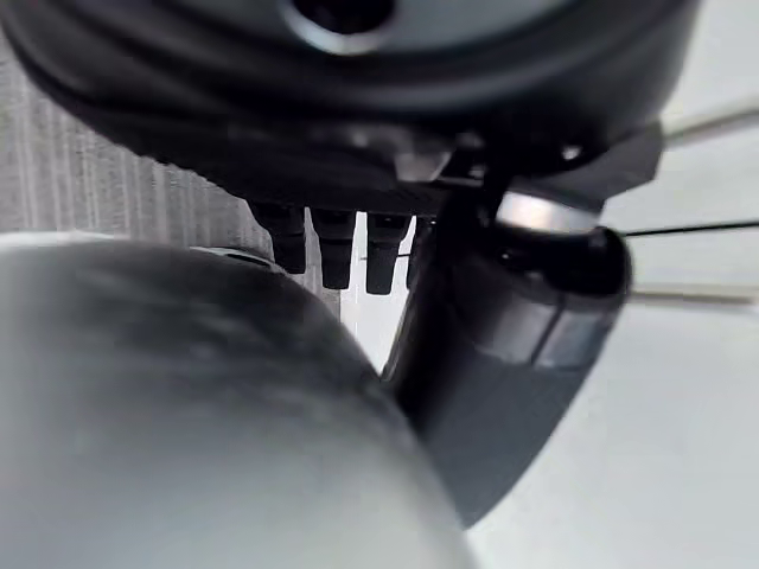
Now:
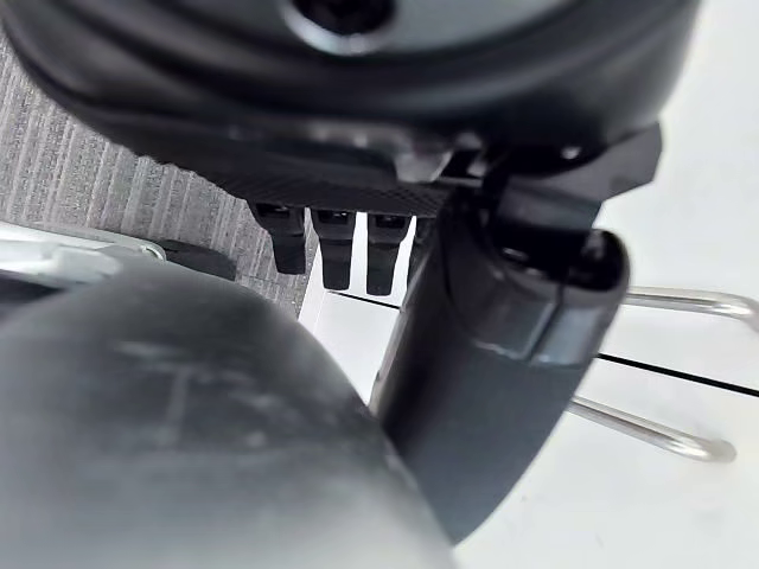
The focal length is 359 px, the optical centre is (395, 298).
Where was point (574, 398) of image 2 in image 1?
hidden
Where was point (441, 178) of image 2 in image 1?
on the gripper
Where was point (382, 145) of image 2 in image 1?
on the gripper
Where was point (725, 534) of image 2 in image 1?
out of view
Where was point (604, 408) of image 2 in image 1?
hidden
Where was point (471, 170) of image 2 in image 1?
on the gripper
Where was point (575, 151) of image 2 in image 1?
on the gripper
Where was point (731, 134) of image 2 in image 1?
out of view
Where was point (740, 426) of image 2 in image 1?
out of view
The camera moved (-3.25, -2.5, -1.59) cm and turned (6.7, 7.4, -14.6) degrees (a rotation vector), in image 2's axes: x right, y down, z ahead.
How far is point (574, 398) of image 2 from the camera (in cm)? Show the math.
Match in image 1: hidden, so can't triangulate
Depth ~ 21.7 cm
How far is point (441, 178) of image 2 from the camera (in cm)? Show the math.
Match in image 1: it moves with the camera, so can't triangulate
Depth ~ 6.1 cm
